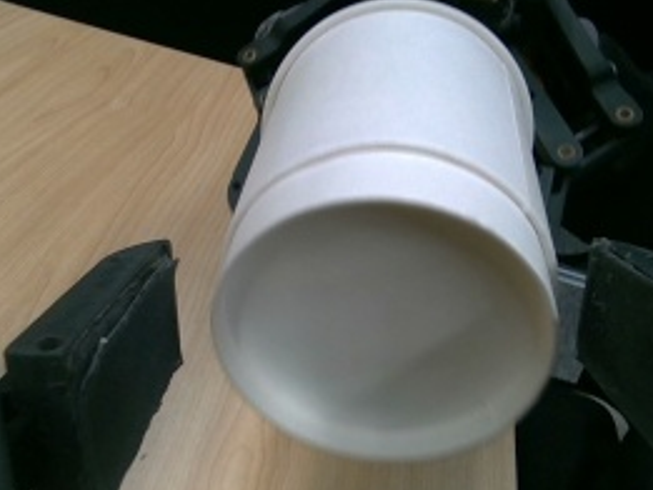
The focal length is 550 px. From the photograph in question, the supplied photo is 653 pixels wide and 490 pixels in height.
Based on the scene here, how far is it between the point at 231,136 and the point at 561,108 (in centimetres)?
29.7

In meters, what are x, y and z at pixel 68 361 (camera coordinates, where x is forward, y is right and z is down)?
(0.066, -0.032, 0.014)

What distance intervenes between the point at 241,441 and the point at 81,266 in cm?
13.8

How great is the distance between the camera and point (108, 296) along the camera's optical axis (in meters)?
0.079

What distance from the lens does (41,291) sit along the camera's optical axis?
0.954 feet

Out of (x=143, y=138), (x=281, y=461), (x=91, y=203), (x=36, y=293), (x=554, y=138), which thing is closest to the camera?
(x=554, y=138)

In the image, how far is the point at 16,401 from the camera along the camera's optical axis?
6.7cm

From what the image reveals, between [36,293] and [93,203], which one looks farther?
[93,203]

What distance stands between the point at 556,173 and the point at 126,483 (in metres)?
0.209

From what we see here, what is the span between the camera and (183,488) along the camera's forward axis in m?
0.234

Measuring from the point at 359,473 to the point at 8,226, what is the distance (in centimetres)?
24.3

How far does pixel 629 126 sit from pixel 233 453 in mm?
206

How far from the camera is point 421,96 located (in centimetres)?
10.8

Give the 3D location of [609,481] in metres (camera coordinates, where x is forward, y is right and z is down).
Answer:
(0.316, 0.164, 0.137)

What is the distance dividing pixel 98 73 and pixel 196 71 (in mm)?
83

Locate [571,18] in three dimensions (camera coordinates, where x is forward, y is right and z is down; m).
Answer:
(0.174, 0.079, -0.073)

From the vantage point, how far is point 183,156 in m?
0.398

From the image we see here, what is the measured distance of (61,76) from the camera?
0.438 m

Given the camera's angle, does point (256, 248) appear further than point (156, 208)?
No

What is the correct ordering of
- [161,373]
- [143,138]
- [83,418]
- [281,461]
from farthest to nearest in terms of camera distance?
[143,138], [281,461], [161,373], [83,418]

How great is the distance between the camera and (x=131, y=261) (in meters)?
0.089

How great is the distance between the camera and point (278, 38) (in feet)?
0.639

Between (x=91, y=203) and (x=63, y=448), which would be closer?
(x=63, y=448)
